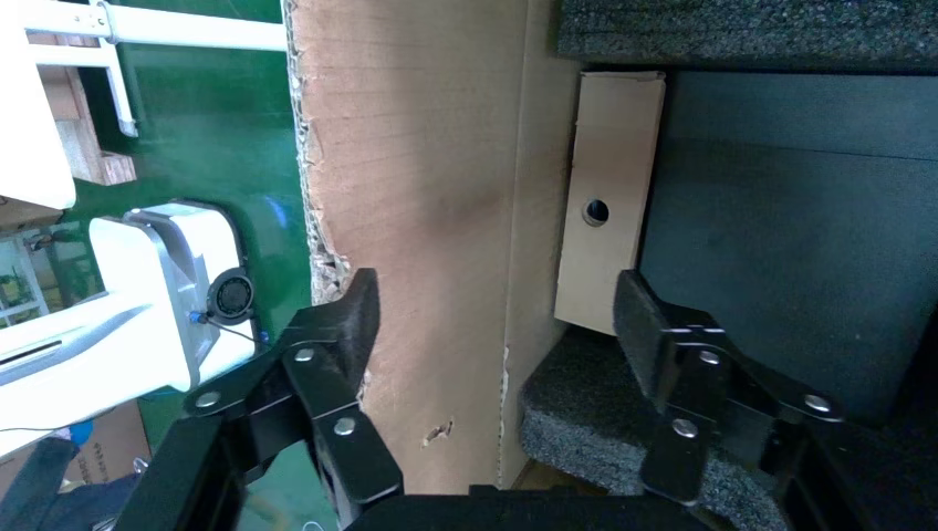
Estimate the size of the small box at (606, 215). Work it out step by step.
Actual size ≈ 18.0 cm
Edge pixels: (593, 330), (624, 72)
Size in the image = √((624 - 593)² + (330 - 72)²) = 260 px
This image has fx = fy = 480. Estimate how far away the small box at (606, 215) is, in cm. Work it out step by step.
Distance from the camera = focal length × actual size / size in the image = 480 × 18.0 / 260 = 33.2 cm
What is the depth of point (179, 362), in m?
1.630
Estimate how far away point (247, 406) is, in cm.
10.1
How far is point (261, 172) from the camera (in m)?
1.554
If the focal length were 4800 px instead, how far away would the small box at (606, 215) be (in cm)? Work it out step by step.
Distance from the camera = focal length × actual size / size in the image = 4800 × 18.0 / 260 = 332.3 cm
